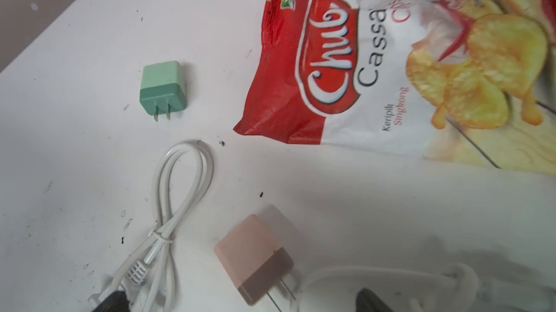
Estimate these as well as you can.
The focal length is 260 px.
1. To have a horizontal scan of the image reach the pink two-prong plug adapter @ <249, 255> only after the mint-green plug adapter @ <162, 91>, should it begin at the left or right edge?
left
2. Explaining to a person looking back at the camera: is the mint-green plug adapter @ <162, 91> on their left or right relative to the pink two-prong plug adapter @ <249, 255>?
right
